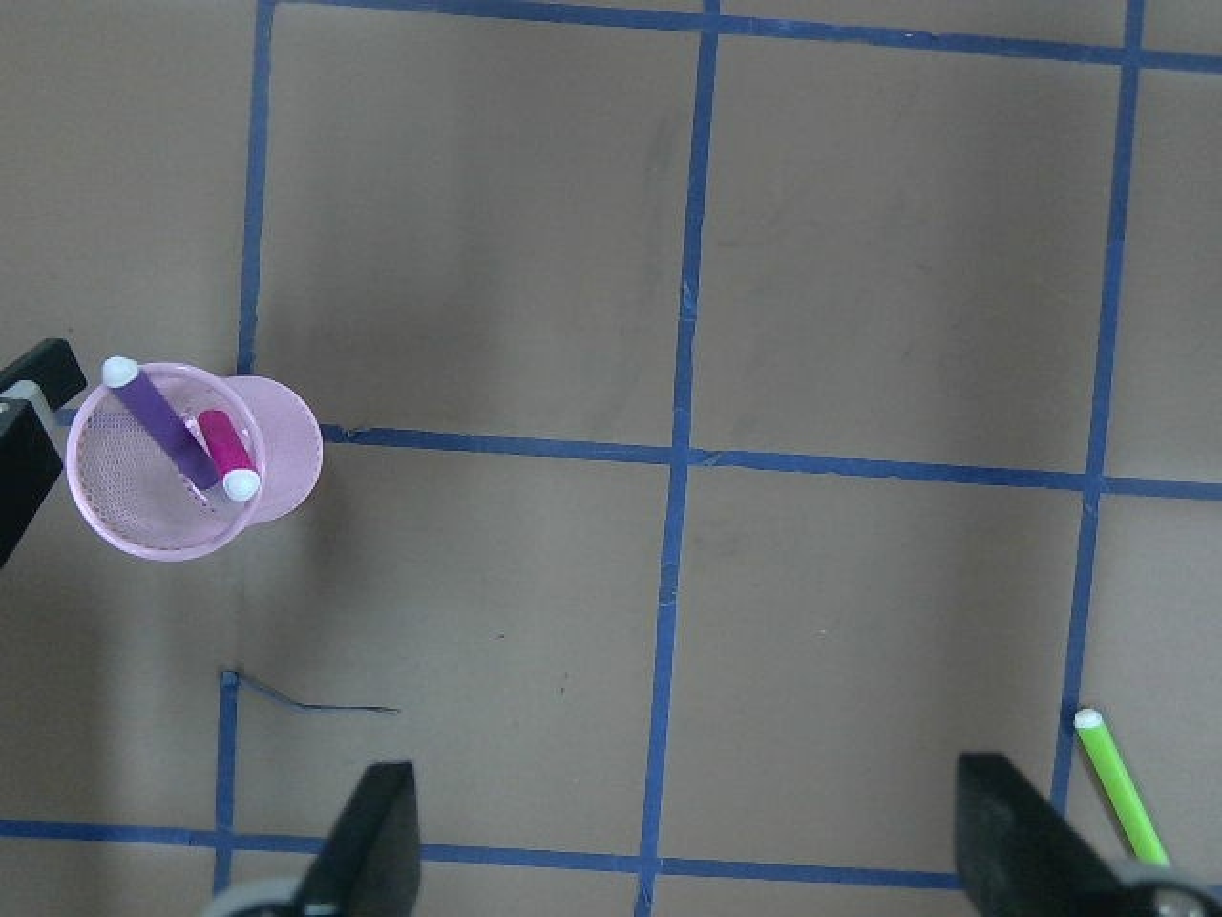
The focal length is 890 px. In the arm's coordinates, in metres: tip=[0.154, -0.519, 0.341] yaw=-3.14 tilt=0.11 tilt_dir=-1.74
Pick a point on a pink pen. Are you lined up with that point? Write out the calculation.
Pink pen: at (226, 449)
Going straight down, the gripper lands at: (627, 560)
Gap right in the image ≈ -0.186 m
Gap up in the image ≈ 0.066 m
Image right, in the arm's axes = (cos(yaw), sin(yaw)) = (cos(-3.14), sin(-3.14)) = (-1.000, -0.002)
Image up, in the arm's axes = (-sin(yaw), cos(yaw)) = (0.002, -1.000)
Move = gap right · image right + gap up · image up = -0.186 · (-1.000, -0.002) + 0.066 · (0.002, -1.000) = (0.186, -0.066) m
Goal = tip + move = (0.154, -0.519) + (0.186, -0.066) = (0.340, -0.585) m
Distance to move = √(0.186² + (-0.066)²) = 0.197 m
Lined up (within 0.02 m)? 0.197 ≥ 0.02, so no
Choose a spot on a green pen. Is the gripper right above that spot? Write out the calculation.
Green pen: at (1089, 721)
Going straight down, the gripper lands at: (627, 560)
Gap right in the image ≈ 0.262 m
Gap up in the image ≈ -0.098 m
Image right, in the arm's axes = (cos(yaw), sin(yaw)) = (cos(-3.14), sin(-3.14)) = (-1.000, -0.002)
Image up, in the arm's axes = (-sin(yaw), cos(yaw)) = (0.002, -1.000)
Move = gap right · image right + gap up · image up = 0.262 · (-1.000, -0.002) + (-0.098) · (0.002, -1.000) = (-0.262, 0.097) m
Goal = tip + move = (0.154, -0.519) + (-0.262, 0.097) = (-0.108, -0.422) m
Distance to move = √((-0.262)² + 0.097²) = 0.279 m
Lined up (within 0.02 m)? 0.279 ≥ 0.02, so no
